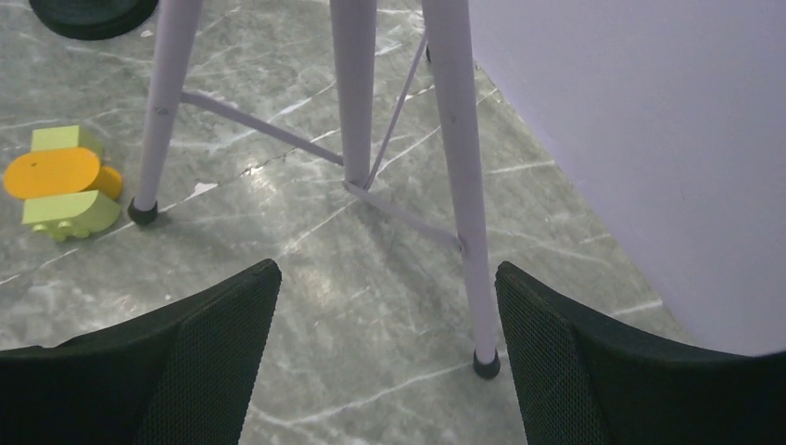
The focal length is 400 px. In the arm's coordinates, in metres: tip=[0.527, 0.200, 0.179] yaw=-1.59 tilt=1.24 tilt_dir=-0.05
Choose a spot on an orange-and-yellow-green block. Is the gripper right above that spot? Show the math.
Orange-and-yellow-green block: at (69, 187)
Spot straight below the gripper: (372, 325)
Offset right in the picture: about -0.224 m
Offset up in the picture: about 0.090 m
Picture right, in the arm's axes = (cos(yaw), sin(yaw)) = (cos(-1.59), sin(-1.59)) = (-0.019, -1.000)
Picture up, in the arm's axes = (-sin(yaw), cos(yaw)) = (1.000, -0.019)
Move = offset right * picture right + offset up * picture up = -0.224 * (-0.019, -1.000) + 0.090 * (1.000, -0.019) = (0.094, 0.222) m
Target = tip + move = (0.527, 0.200) + (0.094, 0.222) = (0.621, 0.422) m
Distance to move = sqrt(0.094^2 + 0.222^2) = 0.241 m
Lined up (within 0.02 m)? 0.241 >= 0.02, so no
